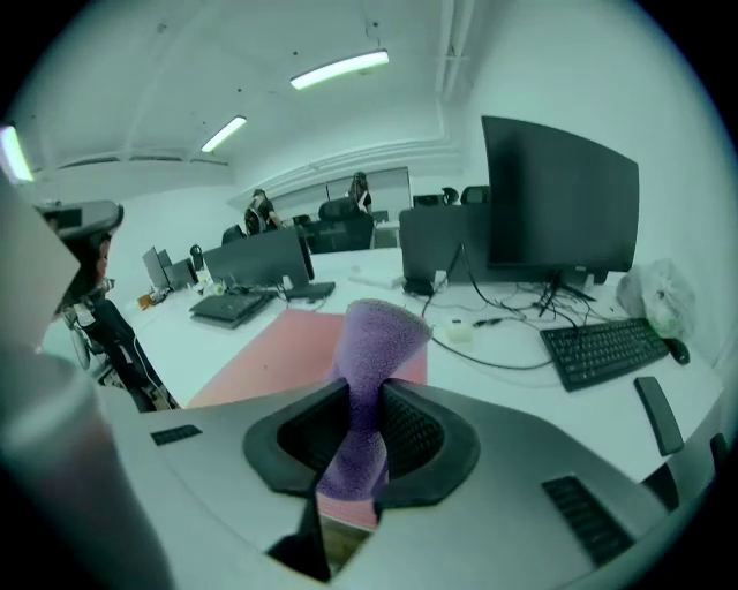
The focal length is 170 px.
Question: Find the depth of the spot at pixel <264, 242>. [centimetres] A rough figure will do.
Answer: About 67 cm from the camera.

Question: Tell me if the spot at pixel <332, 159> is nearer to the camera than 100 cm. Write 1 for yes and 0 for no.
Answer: 0

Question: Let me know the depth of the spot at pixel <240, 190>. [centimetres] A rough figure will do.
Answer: 357 cm.

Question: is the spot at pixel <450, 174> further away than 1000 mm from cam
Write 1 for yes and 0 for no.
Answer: 1

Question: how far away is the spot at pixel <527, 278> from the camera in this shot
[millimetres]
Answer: It's about 450 mm away.

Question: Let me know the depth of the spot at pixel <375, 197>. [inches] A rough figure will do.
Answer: The spot at pixel <375, 197> sits about 132 in away.

